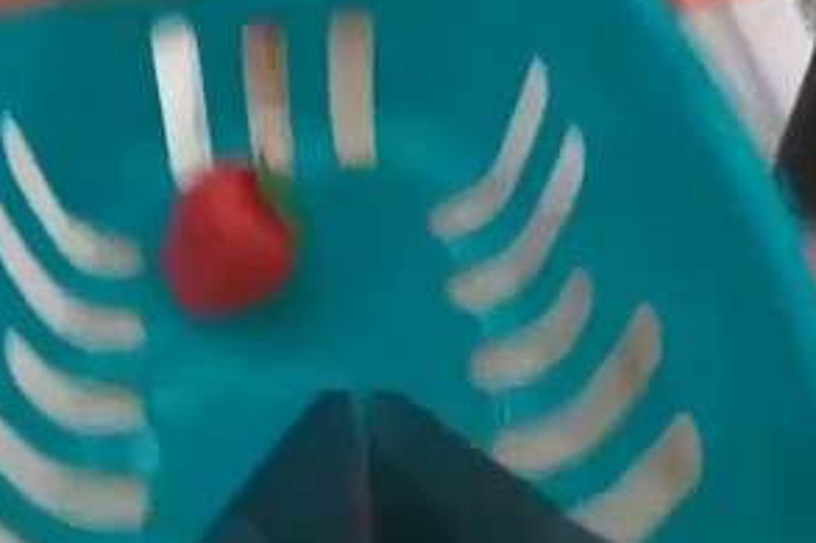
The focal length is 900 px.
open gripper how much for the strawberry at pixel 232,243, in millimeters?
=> 37 millimeters.
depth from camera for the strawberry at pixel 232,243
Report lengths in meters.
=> 0.244 meters.
